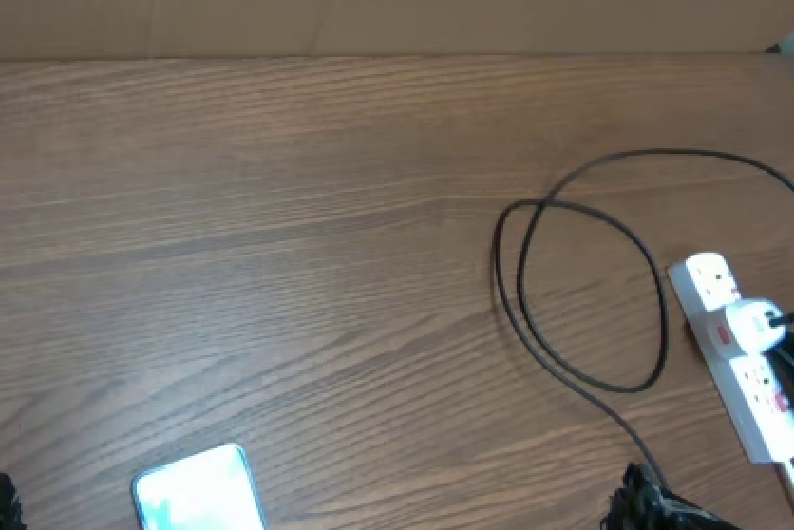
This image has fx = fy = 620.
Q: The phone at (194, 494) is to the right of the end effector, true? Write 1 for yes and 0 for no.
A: 0
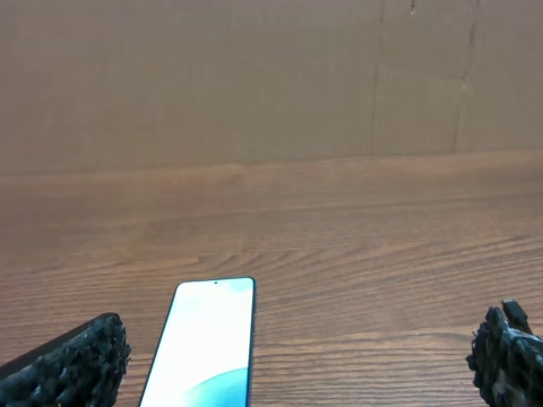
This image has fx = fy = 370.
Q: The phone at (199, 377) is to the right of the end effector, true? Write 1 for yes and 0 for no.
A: 0
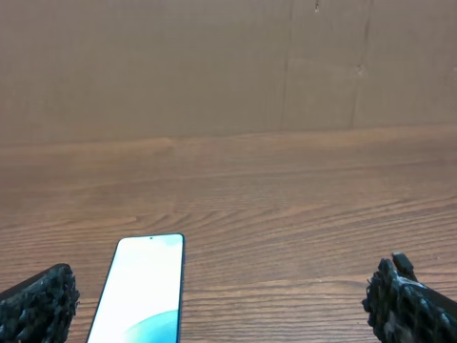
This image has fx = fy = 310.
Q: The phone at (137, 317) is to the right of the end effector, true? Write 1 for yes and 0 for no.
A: 0
